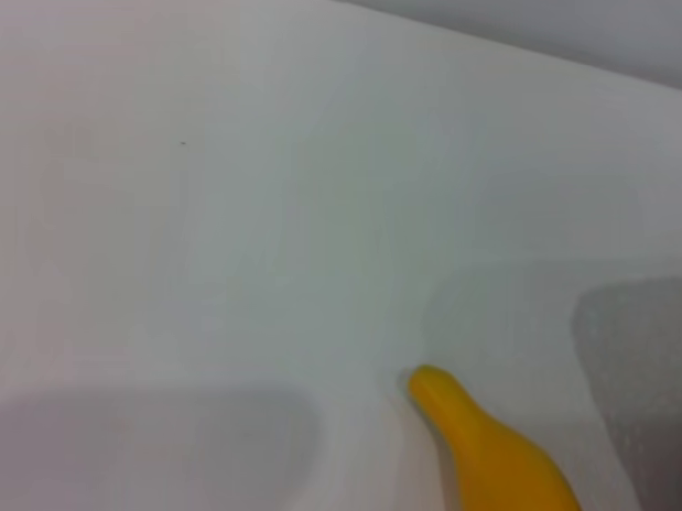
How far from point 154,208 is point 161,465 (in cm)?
9.8

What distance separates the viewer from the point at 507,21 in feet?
1.31

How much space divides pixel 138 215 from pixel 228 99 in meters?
0.08

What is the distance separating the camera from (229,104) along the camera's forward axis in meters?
0.30

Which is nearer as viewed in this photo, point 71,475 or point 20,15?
point 71,475

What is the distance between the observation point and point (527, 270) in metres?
0.30

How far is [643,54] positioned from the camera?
42.2 cm

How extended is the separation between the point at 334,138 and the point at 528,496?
175 millimetres

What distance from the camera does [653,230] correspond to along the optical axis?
339 mm

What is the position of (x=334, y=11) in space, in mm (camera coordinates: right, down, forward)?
(-4, -131, 363)

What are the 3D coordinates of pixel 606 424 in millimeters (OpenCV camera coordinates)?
(102, 65, 261)

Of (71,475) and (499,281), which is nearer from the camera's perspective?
(71,475)

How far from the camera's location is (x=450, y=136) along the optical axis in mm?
333

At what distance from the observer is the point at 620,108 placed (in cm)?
39.3

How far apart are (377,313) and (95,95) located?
0.15m

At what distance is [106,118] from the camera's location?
0.27m

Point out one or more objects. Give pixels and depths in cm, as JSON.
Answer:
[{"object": "banana", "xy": [495, 463], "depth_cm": 20.5}]

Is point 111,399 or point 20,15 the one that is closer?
point 111,399
